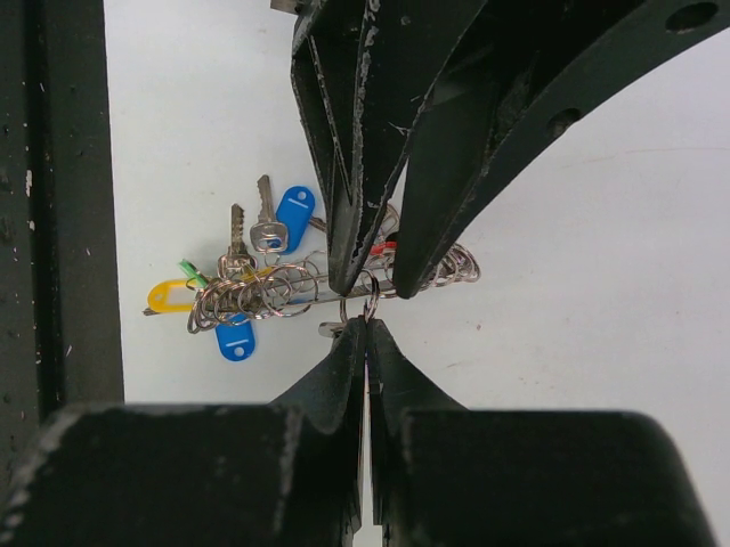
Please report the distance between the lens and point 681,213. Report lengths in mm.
431mm.
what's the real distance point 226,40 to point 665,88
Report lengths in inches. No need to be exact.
Just about 16in.
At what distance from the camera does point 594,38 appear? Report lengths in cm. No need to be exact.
Somewhere near 9cm.
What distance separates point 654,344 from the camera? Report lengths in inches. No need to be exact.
Looks like 16in.
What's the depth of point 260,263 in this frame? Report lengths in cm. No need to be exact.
Close to 30cm.
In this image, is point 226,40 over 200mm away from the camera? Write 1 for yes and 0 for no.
1
